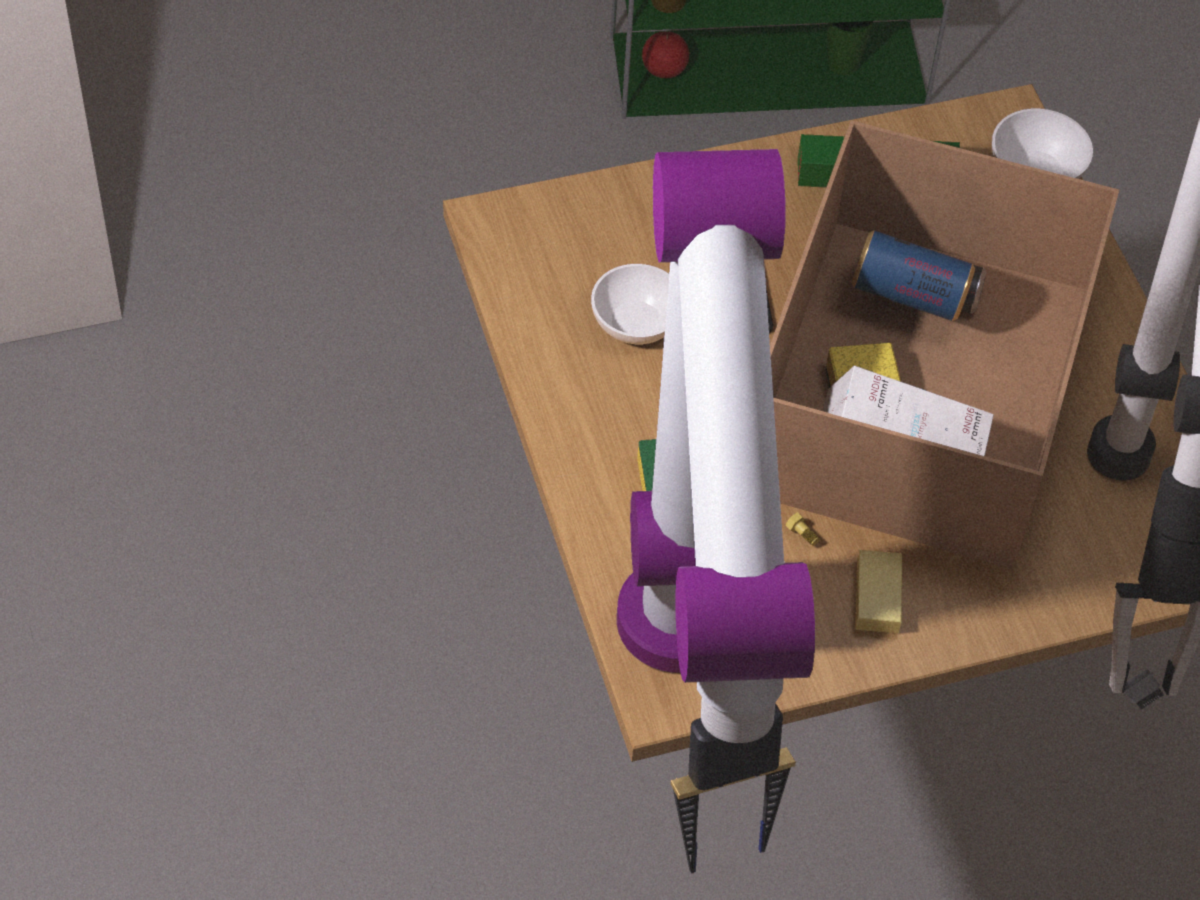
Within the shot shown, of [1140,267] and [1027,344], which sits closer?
[1027,344]

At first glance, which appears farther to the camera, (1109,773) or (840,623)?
(1109,773)

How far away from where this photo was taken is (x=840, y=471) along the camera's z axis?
8.719 feet

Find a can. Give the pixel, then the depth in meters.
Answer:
(913, 275), 2.793 meters

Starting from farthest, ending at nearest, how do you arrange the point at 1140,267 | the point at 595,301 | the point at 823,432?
the point at 1140,267 > the point at 595,301 > the point at 823,432

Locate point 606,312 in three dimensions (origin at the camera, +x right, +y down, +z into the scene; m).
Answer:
(0.007, -0.153, 2.865)

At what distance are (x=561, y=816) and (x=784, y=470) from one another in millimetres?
1037

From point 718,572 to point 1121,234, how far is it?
7.710 feet

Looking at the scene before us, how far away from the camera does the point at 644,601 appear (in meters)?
2.60

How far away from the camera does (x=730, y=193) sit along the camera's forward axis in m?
2.12

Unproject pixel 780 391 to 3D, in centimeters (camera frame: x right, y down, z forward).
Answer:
(19.7, -6.4, 281.8)

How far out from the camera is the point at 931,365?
284.7cm

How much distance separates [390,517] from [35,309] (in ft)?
2.13

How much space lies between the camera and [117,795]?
140.23 inches

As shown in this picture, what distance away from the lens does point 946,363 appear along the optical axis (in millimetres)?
2850

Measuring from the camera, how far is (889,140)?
2829 millimetres

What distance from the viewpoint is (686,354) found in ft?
6.96

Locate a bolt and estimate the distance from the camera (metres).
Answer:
(802, 529), 2.699 metres

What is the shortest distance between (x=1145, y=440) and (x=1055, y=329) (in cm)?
19.2
